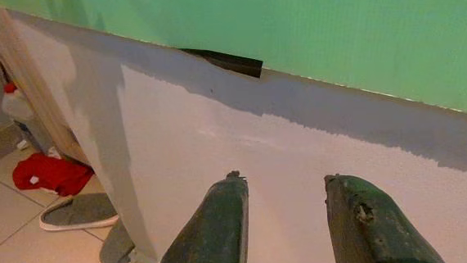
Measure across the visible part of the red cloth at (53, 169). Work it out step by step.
Actual size ≈ 9.6 cm
Opposite edges: (50, 188), (55, 158)
Apparent size = √((55 - 50)² + (188 - 158)²) = 30 px
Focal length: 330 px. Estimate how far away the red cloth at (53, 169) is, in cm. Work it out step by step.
Distance from the camera = focal length · actual size / apparent size = 330 · 9.6 / 30 = 105.6 cm
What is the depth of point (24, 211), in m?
0.964
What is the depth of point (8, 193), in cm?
101.2
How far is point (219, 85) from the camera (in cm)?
29.9
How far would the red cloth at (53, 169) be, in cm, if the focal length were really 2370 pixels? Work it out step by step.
Distance from the camera = focal length · actual size / apparent size = 2370 · 9.6 / 30 = 758.4 cm
